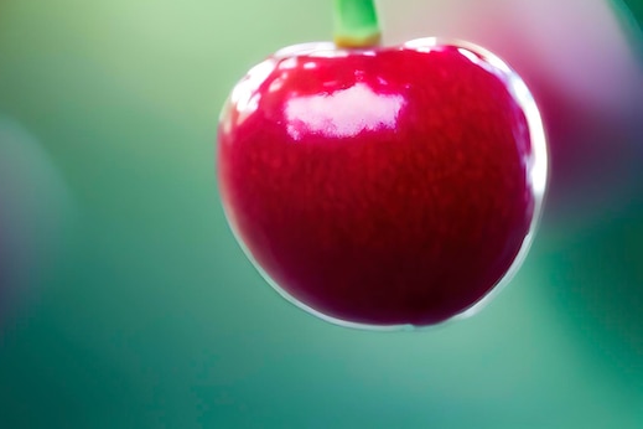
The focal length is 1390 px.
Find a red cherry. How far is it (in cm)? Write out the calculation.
Position in the image: (382, 177)
Edge pixels: (218, 165), (543, 190)
Size in the image = √((543 - 218)² + (190 - 165)²) = 326 px
Physical size ≈ 2.3 cm
Distance from the camera = focal length × physical size / size in the image = 1390 × 2.3 / 326 = 9.8 cm
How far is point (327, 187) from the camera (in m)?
0.097
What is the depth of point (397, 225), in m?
0.097
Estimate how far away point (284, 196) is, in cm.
9.8
